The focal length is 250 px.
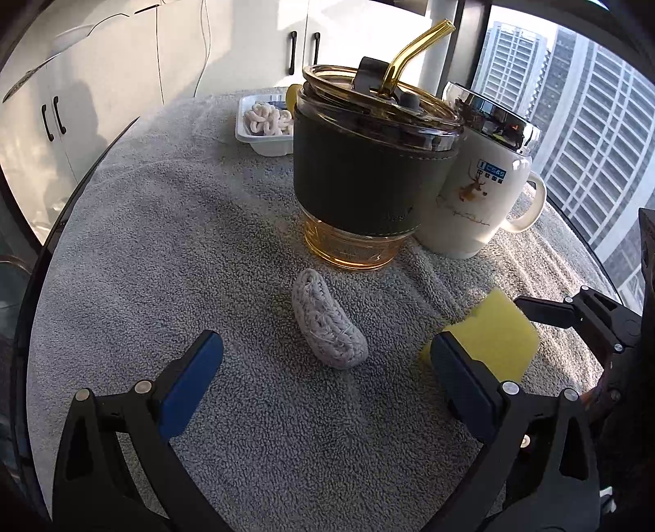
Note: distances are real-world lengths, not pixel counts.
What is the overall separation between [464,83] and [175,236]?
2.969 feet

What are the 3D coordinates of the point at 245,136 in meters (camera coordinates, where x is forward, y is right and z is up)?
(0.212, -0.076, 0.119)

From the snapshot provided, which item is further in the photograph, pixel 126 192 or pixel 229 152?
pixel 229 152

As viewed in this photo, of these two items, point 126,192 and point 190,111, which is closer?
point 126,192

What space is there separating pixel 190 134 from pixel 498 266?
39.8 centimetres

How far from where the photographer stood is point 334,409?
108mm

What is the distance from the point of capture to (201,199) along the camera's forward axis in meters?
0.195

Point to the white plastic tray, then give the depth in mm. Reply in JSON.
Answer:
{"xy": [245, 134], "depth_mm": 215}

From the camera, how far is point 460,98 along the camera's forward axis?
0.114 m

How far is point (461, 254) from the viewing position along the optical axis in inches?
6.97

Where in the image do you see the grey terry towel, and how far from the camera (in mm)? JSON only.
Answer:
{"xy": [164, 253], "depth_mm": 156}

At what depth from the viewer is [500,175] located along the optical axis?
0.121 metres

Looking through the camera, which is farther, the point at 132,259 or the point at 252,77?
the point at 252,77

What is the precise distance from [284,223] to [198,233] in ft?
0.216

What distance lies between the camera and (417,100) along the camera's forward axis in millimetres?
90

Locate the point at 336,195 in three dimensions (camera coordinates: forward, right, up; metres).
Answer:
(0.114, 0.005, 0.030)

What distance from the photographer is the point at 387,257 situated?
0.160 m

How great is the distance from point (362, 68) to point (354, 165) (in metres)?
0.078

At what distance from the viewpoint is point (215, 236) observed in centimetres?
17.1
